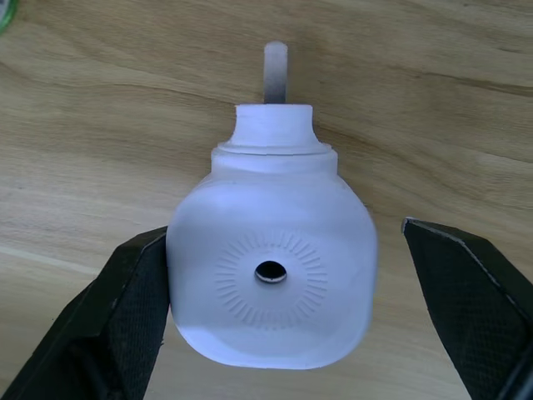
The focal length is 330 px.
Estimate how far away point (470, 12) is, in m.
0.10
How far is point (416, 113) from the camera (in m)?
0.11
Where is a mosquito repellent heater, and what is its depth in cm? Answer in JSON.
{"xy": [271, 274], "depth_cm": 8.6}
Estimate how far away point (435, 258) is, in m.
0.09
